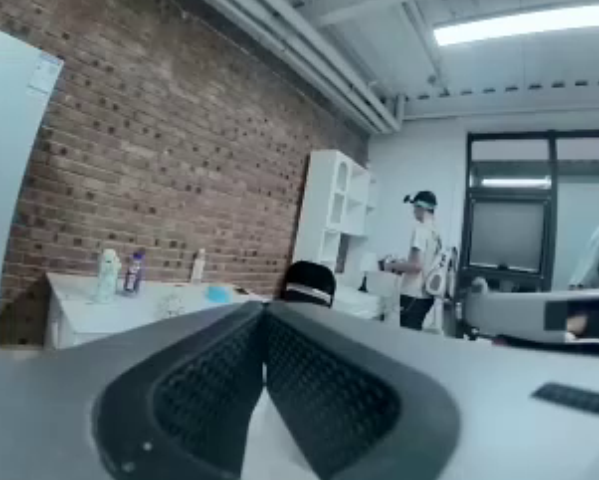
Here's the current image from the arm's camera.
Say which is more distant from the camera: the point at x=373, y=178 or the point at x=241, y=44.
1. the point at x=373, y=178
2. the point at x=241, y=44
1.

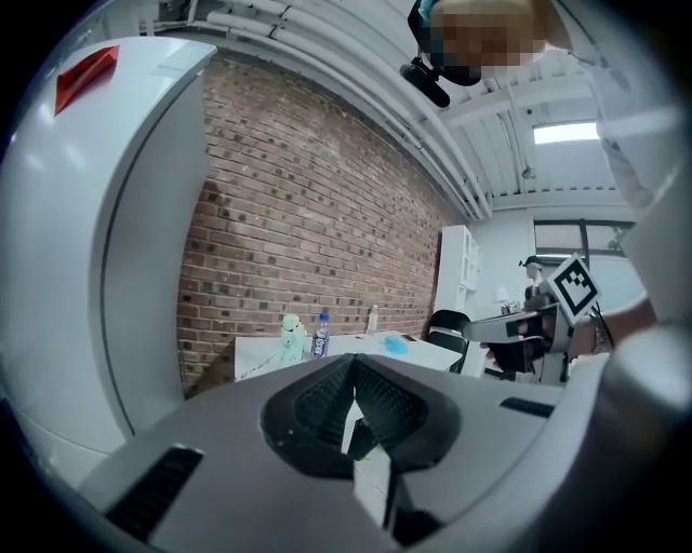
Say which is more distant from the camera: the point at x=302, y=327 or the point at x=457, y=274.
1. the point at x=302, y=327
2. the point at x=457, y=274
2.

